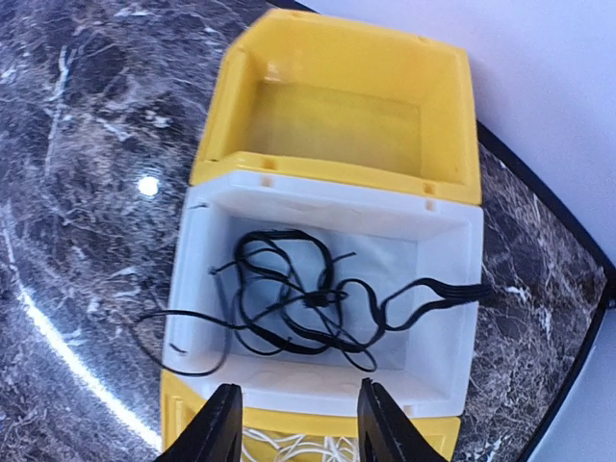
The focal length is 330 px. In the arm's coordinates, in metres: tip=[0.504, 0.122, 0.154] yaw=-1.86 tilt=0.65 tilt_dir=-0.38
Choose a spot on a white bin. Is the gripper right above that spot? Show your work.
White bin: at (438, 337)
Going straight down, the gripper lands at: (289, 344)
Offset right in the picture ~ 0.089 m
Offset up in the picture ~ 0.005 m
Picture right, in the arm's axes = (cos(yaw), sin(yaw)) = (cos(-1.86), sin(-1.86)) = (-0.285, -0.958)
Picture up, in the arm's axes = (-sin(yaw), cos(yaw)) = (0.958, -0.285)
Move = offset right * picture right + offset up * picture up = 0.089 * (-0.285, -0.958) + 0.005 * (0.958, -0.285) = (-0.021, -0.087) m
Target = tip + move = (0.504, 0.122) + (-0.021, -0.087) = (0.483, 0.035) m
Distance to move = sqrt((-0.021)**2 + (-0.087)**2) = 0.089 m
Lined up (within 0.02 m)? 0.089 >= 0.02, so no
